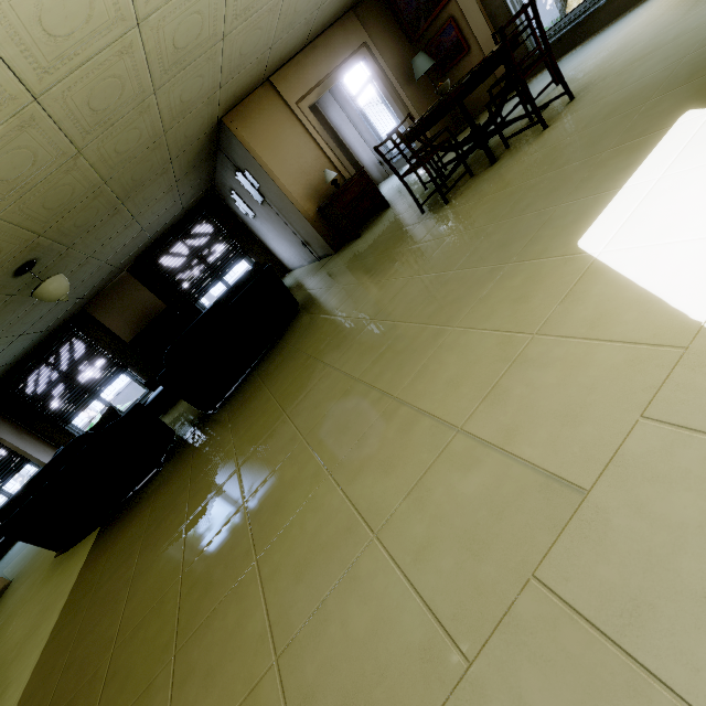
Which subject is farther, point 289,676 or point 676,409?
point 289,676

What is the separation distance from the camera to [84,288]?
7402mm

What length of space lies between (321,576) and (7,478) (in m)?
10.9

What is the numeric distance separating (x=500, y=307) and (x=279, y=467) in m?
1.52

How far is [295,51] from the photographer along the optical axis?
19.1 feet

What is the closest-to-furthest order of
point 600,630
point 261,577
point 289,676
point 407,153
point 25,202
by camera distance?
point 600,630, point 289,676, point 261,577, point 25,202, point 407,153

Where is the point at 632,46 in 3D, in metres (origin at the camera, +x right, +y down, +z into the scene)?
(2.60, -2.84, 3.28)

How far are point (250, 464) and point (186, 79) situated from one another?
4.37 metres

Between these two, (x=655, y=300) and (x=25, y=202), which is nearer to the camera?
(x=655, y=300)

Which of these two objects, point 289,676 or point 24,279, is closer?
point 289,676

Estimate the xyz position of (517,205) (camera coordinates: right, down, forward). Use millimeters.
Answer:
(1154, -1031, 2471)

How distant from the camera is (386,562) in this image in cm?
115

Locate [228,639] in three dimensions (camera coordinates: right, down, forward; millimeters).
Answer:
(-486, 1121, 1383)

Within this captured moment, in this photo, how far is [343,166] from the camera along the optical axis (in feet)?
21.4

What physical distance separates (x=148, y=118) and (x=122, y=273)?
18.8 ft

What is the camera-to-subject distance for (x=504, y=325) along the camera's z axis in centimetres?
161

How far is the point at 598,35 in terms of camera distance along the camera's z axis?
15.1 ft

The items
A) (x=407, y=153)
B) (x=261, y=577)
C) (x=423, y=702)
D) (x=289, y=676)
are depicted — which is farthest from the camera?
(x=407, y=153)

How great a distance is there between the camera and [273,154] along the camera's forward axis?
6.03 metres

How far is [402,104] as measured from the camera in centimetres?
679

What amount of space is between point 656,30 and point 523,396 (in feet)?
13.6

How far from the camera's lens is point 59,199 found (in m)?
3.97

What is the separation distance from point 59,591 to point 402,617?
4.07 metres
